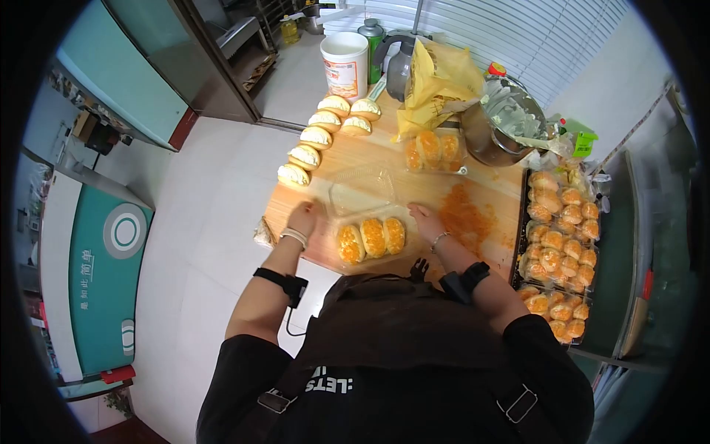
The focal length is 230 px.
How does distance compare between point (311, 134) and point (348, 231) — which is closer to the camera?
point (348, 231)

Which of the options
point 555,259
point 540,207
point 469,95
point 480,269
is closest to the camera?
point 480,269

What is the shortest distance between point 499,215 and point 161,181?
230.8 centimetres

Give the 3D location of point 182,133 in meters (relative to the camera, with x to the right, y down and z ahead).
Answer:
(-1.551, -0.754, 1.433)

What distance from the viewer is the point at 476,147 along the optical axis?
0.560 m

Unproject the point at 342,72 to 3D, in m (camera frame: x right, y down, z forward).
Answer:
(-0.049, -0.400, 0.526)

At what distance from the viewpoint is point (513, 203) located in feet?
1.945

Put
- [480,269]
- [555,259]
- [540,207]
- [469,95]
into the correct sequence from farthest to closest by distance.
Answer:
[540,207]
[555,259]
[469,95]
[480,269]

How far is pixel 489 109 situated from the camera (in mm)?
574

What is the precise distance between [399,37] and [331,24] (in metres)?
0.267

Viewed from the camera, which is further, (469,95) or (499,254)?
(499,254)

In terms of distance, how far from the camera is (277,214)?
0.597 meters

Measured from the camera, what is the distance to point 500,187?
0.602 m

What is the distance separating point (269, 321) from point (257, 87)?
186.0cm

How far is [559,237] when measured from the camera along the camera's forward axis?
1.572 feet

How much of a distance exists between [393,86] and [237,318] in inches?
27.62

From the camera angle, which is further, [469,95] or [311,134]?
[311,134]

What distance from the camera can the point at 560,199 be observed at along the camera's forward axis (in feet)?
1.901

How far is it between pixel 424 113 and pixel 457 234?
0.335 meters

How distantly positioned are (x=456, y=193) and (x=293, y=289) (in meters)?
0.486

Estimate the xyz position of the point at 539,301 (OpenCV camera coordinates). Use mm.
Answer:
(490, 226, 447)

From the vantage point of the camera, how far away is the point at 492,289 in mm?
329

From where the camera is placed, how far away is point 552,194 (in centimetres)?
50.3
